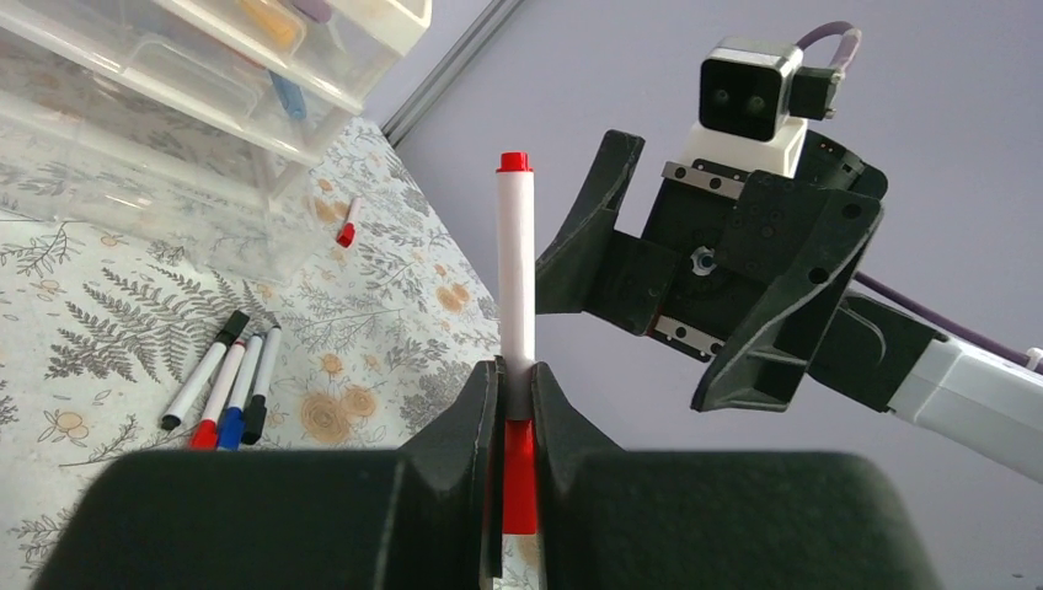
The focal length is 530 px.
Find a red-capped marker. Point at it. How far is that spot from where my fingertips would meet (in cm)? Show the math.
Where the fingertips would meet: pixel (516, 367), depth ≈ 14.9 cm
Red-capped marker: pixel (515, 187), depth ≈ 13.5 cm
Ahead = object depth - fingertip depth = 13.5 - 14.9 = -1.4 cm
Right of the fingertips ≈ 0.0 cm
Down from the fingertips ≈ -4.8 cm
Straight-line distance = sqrt(ahead^2 + right^2 + down^2) = sqrt((-1.4)^2 + 0.0^2 + (-4.8)^2) = 5.0 cm
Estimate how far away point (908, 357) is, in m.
0.297
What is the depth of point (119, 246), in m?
0.357
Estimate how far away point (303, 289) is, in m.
0.467
